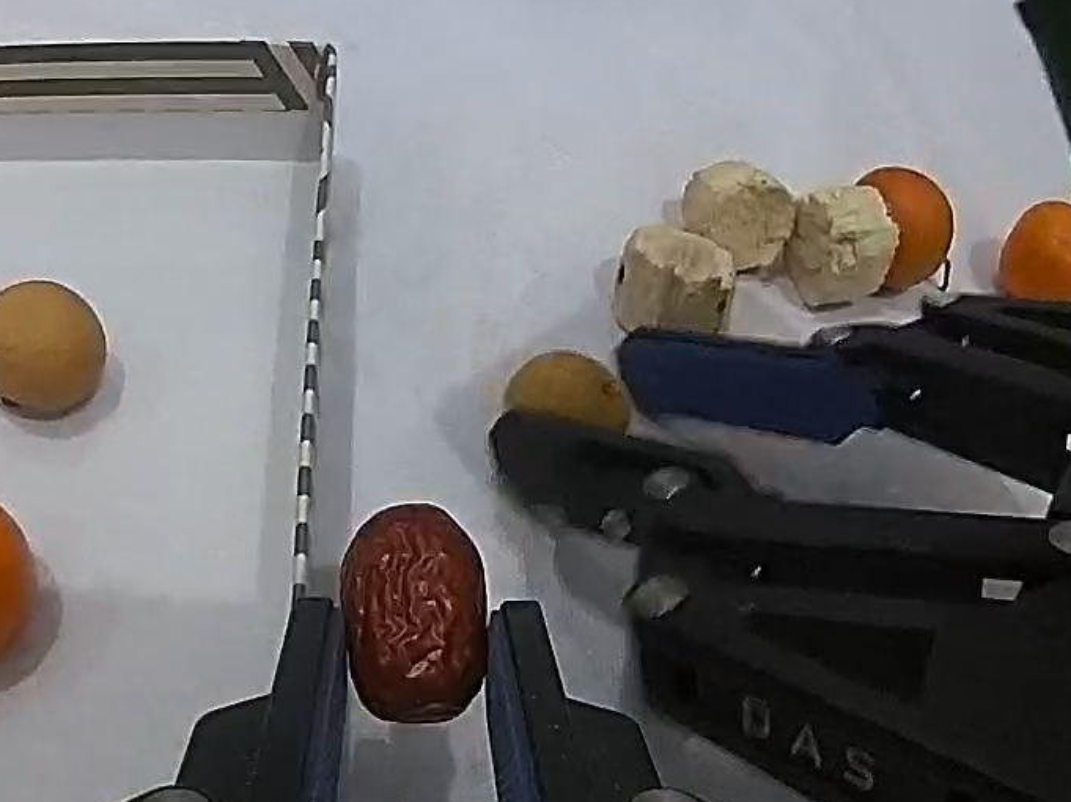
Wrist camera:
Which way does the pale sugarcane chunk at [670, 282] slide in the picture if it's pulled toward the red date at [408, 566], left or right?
Left
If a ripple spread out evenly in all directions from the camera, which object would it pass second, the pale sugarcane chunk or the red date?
The pale sugarcane chunk
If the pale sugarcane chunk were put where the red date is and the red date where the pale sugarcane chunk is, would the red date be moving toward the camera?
No
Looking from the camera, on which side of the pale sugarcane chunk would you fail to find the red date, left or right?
Right
